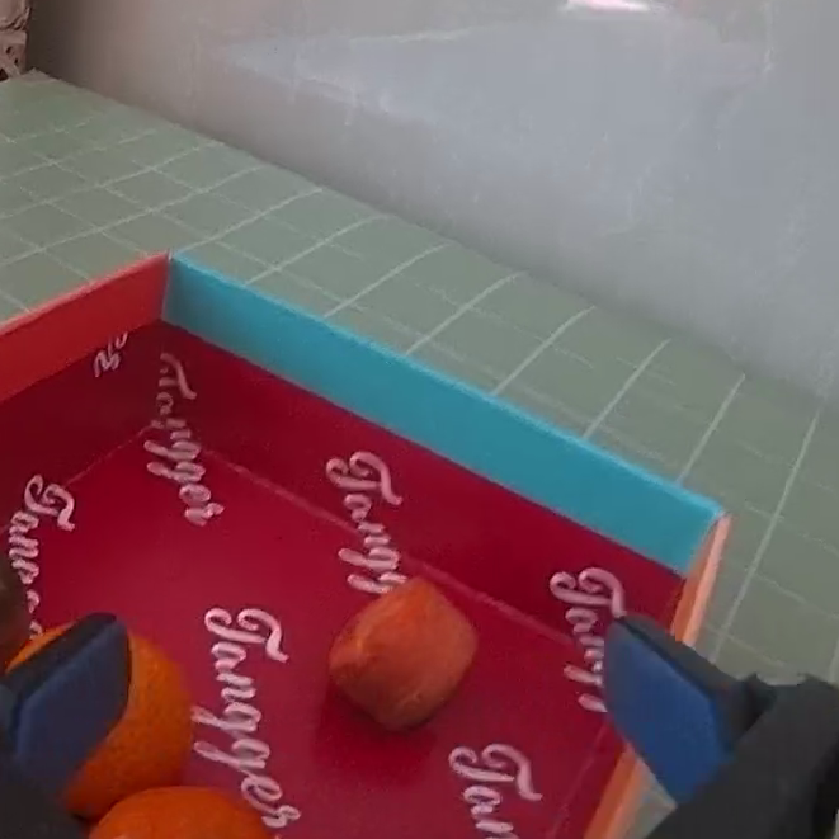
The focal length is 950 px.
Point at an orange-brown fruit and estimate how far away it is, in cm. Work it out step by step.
Location: (405, 653)
Opposite edges: (356, 709), (453, 605)
Apparent size = √((453 − 356)² + (709 − 605)²) = 142 px
Physical size ≈ 3.3 cm
Depth = focal length × physical size / apparent size = 950 × 3.3 / 142 = 22.1 cm
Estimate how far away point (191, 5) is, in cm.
54.0
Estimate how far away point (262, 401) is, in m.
0.27
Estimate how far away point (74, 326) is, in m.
0.23
